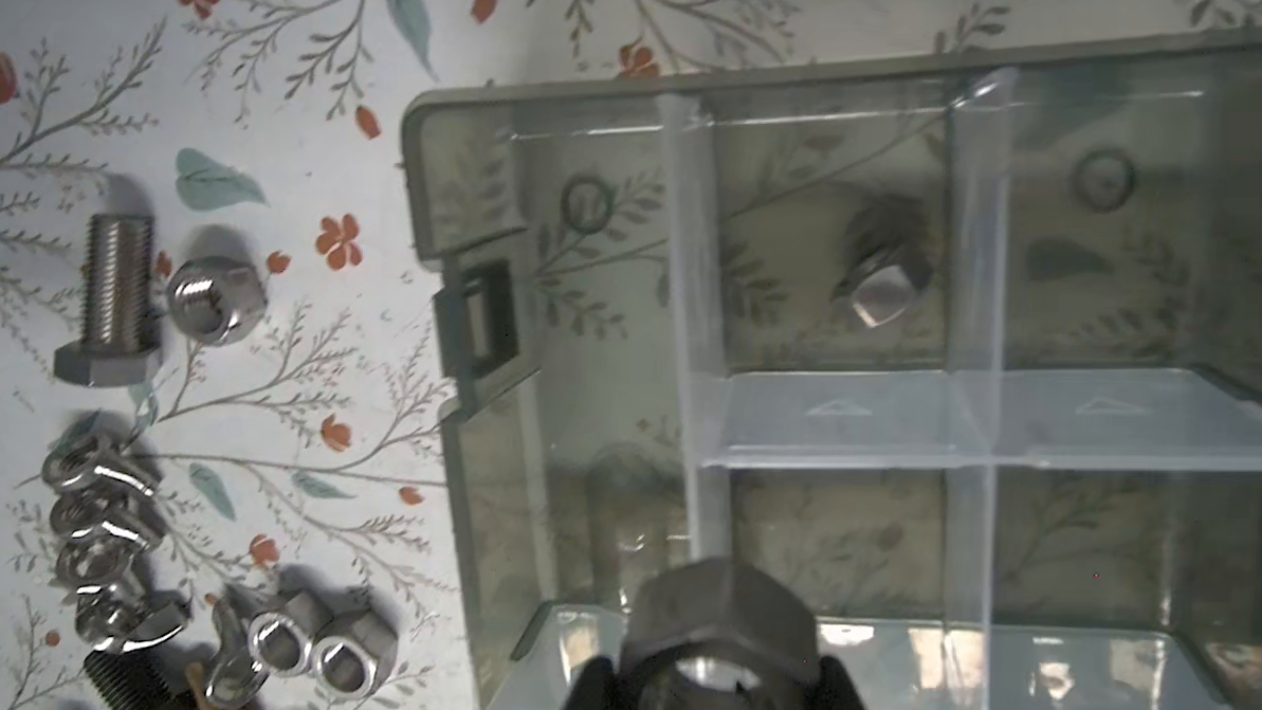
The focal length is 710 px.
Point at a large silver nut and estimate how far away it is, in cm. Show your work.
Pixel: (721, 635)
Edge pixels: (620, 657), (806, 695)
Span in pixels = √((806 − 620)² + (695 − 657)²) = 190 px
Real span ≈ 2.3 cm
Distance from the camera = focal length × real span / span in pixels = 710 × 2.3 / 190 = 8.6 cm
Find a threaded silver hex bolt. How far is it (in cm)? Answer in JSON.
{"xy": [114, 357], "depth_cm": 22.3}
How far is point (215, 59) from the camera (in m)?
0.22
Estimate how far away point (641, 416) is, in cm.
21.9
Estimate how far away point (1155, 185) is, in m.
0.19
